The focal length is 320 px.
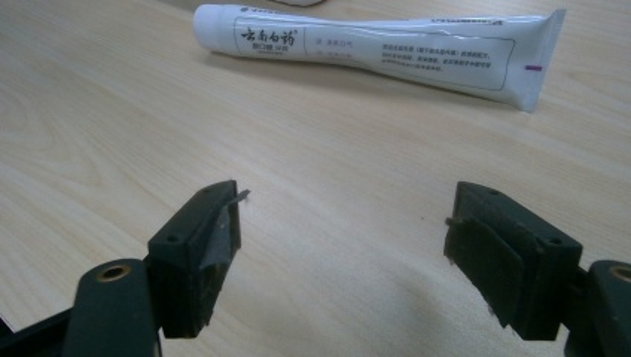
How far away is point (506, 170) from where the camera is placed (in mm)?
151

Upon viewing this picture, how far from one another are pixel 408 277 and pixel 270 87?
0.430 ft

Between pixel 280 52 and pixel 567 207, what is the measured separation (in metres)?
0.163

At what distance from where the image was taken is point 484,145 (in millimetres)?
160

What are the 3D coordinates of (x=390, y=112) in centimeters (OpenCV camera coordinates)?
(4.1, -3.6, 17.6)

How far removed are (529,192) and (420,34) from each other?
91 mm

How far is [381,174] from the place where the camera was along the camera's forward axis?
155mm

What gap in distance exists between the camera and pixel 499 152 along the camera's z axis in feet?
0.514

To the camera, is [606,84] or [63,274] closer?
[63,274]

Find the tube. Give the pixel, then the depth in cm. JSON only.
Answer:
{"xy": [372, 48], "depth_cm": 16.8}

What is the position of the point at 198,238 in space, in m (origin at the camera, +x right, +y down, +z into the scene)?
(-0.025, 0.013, 0.068)

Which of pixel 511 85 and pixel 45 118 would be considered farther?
pixel 45 118

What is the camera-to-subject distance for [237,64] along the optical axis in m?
0.207

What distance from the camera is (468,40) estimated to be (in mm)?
157

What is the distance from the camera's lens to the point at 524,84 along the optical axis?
16.2 centimetres

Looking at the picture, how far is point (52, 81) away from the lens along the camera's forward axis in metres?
0.212

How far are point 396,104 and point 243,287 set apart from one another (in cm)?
12.2
